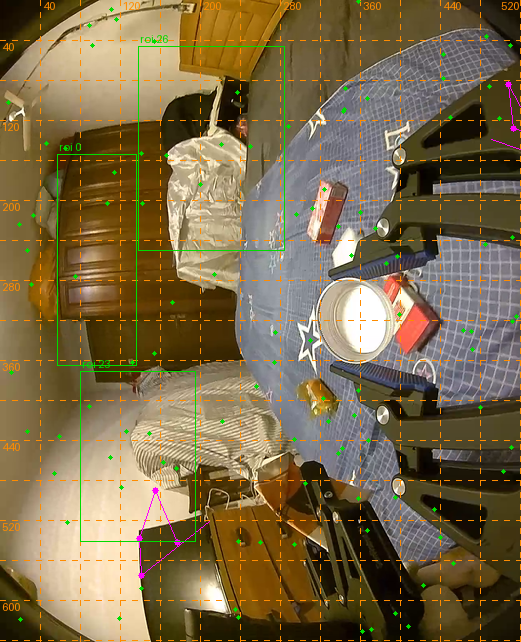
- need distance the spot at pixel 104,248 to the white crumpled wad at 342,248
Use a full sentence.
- The direct distance between the spot at pixel 104,248 and the white crumpled wad at 342,248 works out to 2142 mm.
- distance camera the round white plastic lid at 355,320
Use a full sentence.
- The camera sees the round white plastic lid at 355,320 at a depth of 116 mm.
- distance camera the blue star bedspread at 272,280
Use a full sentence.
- The camera's distance to the blue star bedspread at 272,280 comes out to 811 mm.
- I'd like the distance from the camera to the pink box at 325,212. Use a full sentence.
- The camera's distance to the pink box at 325,212 comes out to 429 mm.
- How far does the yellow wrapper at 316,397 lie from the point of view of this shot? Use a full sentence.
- The range from the camera to the yellow wrapper at 316,397 is 474 mm.
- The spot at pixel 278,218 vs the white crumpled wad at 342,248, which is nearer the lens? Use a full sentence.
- Comparing the spot at pixel 278,218 with the white crumpled wad at 342,248, the nearer to the camera is the white crumpled wad at 342,248.
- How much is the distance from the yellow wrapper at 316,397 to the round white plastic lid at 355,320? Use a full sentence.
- The estimated distance from the round white plastic lid at 355,320 to the yellow wrapper at 316,397 is 392 mm.
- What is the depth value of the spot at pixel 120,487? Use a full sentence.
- From the lens, the spot at pixel 120,487 is about 1172 mm away.
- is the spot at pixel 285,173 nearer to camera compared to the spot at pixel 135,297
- yep
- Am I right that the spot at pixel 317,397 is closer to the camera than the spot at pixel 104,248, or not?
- yep
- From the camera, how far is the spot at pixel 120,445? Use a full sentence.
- From the viewpoint of this photo, the spot at pixel 120,445 is 1586 mm away.
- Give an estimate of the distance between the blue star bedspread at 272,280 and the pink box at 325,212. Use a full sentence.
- The blue star bedspread at 272,280 and the pink box at 325,212 are 402 mm apart.
